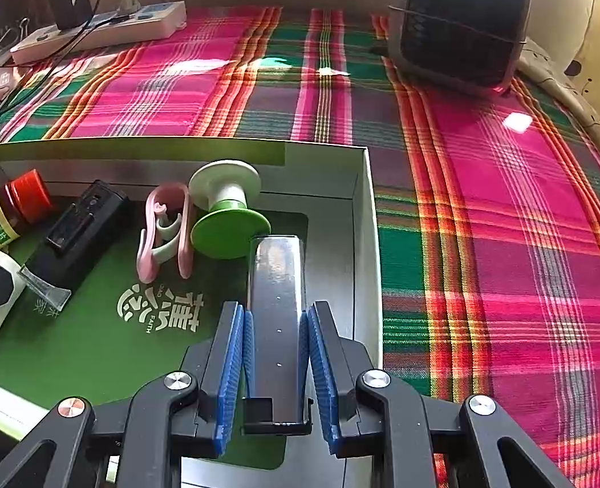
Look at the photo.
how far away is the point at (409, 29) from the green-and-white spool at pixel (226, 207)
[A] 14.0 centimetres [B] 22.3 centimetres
B

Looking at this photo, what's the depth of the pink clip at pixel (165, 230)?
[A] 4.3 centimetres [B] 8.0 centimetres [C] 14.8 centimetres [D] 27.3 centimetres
C

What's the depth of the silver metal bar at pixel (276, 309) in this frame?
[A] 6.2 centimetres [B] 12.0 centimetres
B

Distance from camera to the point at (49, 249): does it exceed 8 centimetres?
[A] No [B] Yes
B

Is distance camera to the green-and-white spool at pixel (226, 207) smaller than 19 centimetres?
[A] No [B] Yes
B

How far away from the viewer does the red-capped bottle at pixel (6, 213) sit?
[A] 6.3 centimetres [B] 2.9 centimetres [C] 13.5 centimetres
C

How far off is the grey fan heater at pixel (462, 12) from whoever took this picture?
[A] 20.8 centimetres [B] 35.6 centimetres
A

